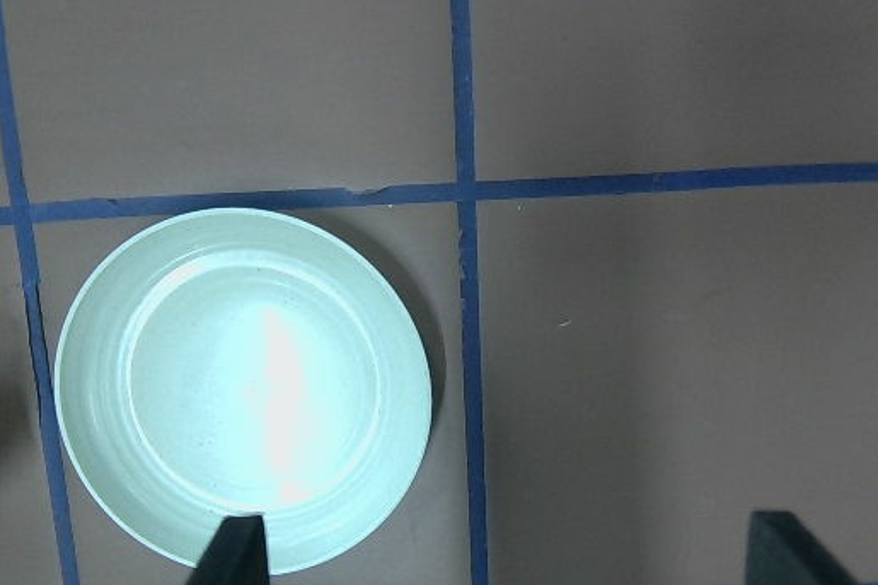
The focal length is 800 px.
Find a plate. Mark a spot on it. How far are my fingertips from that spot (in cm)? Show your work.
Where the fingertips would meet: pixel (505, 530), depth ~ 15.9 cm
Plate: pixel (242, 372), depth ~ 43.6 cm
Ahead = object depth - fingertip depth = 43.6 - 15.9 = 27.7 cm
Right of the fingertips ~ -12.3 cm
Down from the fingertips ~ -1.9 cm
Total distance = sqrt(ahead**2 + right**2 + down**2) = sqrt(27.7**2 + (-12.3)**2 + (-1.9)**2) = 30.4 cm
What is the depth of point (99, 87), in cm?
41.5
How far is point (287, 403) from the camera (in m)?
0.439
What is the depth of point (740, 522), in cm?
45.4
